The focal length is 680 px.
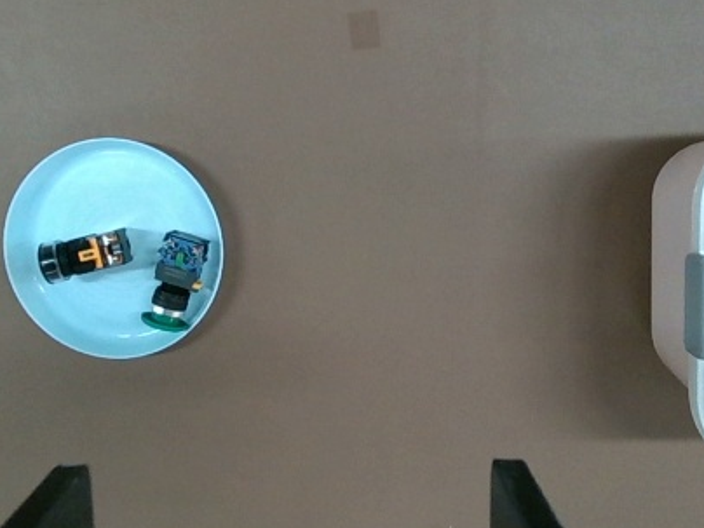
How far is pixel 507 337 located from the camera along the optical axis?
1.897ft

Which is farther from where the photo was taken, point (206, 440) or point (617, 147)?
point (206, 440)

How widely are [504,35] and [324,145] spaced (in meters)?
0.170

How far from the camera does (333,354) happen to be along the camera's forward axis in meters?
0.585

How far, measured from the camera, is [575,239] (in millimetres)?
562

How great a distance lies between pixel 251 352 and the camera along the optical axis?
0.587 m

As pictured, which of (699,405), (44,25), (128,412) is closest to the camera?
(699,405)

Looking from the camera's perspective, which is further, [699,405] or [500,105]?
[500,105]

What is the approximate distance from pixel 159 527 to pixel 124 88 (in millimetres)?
389

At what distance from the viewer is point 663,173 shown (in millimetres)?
525

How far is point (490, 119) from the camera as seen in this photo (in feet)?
1.793

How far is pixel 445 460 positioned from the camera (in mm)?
599

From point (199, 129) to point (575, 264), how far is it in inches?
13.09

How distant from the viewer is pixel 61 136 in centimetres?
55.8

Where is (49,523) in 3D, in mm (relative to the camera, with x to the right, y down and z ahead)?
(-58, 50, 131)

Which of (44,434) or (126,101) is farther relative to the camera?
(44,434)

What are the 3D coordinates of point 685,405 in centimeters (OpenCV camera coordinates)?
(28.3, 11.9, 58.4)

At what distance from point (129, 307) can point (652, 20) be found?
0.491 meters

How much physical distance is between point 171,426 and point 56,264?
17.4cm

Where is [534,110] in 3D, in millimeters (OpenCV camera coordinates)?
(148, -125, 544)

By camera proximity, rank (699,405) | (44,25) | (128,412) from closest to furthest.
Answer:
(699,405), (44,25), (128,412)

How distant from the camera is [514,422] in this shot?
59.1 centimetres

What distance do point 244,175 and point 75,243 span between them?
0.146 m
